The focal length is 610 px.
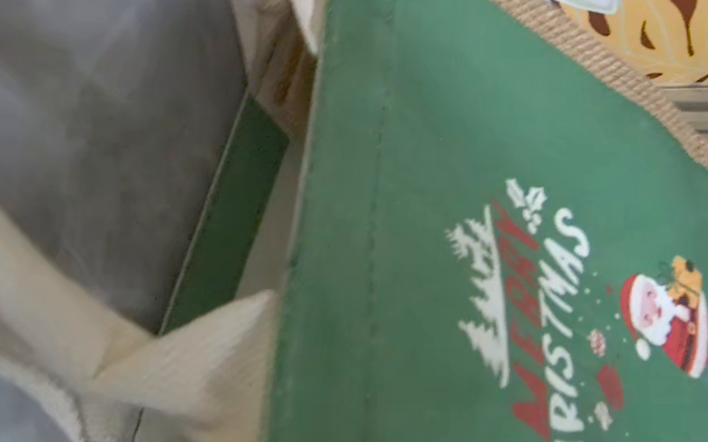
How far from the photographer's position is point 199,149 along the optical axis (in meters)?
0.199

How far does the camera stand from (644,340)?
0.883 feet

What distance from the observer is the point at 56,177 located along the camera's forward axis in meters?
0.156

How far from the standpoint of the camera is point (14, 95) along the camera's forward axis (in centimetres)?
14.4

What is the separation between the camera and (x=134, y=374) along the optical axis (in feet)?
0.351

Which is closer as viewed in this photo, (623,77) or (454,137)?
(454,137)

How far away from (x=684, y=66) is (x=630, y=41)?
5.0 centimetres

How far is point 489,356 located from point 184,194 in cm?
10.5

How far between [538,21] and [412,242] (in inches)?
5.12

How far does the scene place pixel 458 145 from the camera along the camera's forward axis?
0.221 m

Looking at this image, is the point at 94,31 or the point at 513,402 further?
the point at 513,402

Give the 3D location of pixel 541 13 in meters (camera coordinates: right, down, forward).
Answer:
(0.072, -0.078, 0.263)

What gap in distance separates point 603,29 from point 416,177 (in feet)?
1.325

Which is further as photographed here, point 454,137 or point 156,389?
point 454,137

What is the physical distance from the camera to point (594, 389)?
0.238m

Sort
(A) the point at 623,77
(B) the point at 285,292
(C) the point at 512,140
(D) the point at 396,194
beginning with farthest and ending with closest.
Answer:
1. (A) the point at 623,77
2. (C) the point at 512,140
3. (D) the point at 396,194
4. (B) the point at 285,292

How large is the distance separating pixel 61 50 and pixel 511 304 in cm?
15.7

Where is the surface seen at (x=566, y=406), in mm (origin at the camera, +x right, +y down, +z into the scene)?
(68, 58, 220)

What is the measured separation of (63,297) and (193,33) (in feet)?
0.385

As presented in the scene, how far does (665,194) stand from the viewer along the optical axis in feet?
0.957

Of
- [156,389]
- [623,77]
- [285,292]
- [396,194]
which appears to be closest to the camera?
[156,389]

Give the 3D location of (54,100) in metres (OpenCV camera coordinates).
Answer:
(-0.082, -0.031, 0.154)

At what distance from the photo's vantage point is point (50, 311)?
0.097 metres
